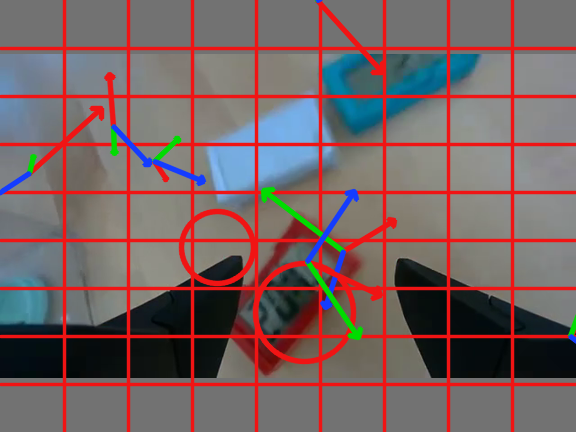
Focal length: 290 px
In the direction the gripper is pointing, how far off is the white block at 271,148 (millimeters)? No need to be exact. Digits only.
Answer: 47
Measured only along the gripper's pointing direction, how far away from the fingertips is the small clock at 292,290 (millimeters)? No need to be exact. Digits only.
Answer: 12
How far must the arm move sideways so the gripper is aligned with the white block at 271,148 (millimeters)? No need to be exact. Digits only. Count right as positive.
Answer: -20
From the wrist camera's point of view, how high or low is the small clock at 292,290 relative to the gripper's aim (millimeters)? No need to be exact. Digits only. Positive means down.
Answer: 17
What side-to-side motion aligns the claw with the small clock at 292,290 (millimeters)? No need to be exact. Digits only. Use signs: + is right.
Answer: -9
